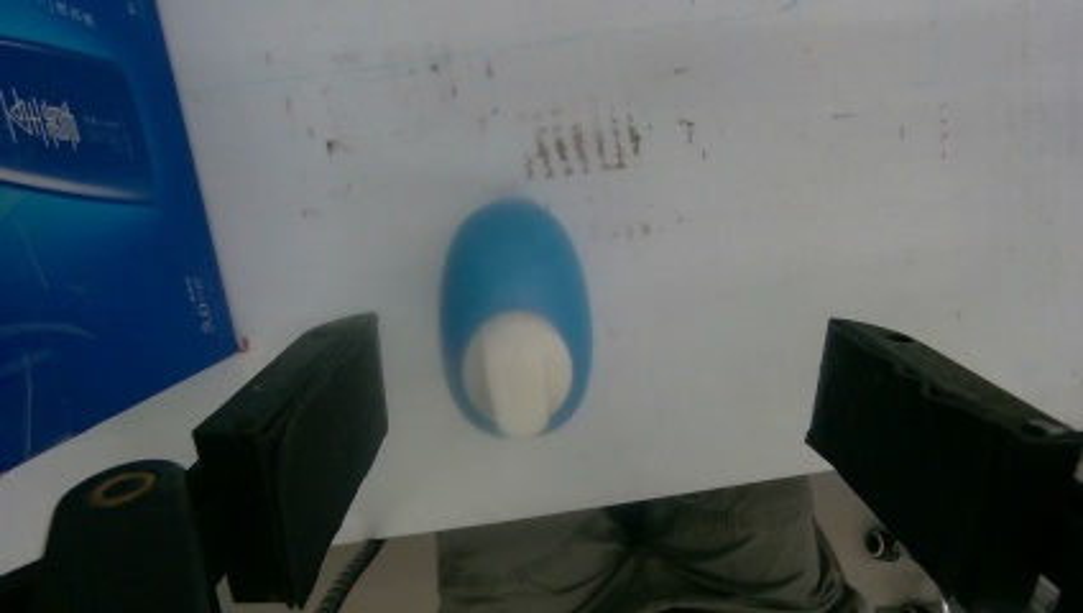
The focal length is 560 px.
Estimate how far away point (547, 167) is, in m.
0.34
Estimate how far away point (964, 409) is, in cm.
6.8
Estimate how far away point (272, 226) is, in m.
0.33
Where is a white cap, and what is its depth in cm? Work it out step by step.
Pixel: (517, 376)
Endpoints: (475, 331), (558, 407)
Span in pixels = sqrt((558 - 475)^2 + (407 - 331)^2) = 113 px
Actual span ≈ 3.3 cm
Distance from the camera = focal length * actual span / span in pixels = 560 * 3.3 / 113 = 16.4 cm
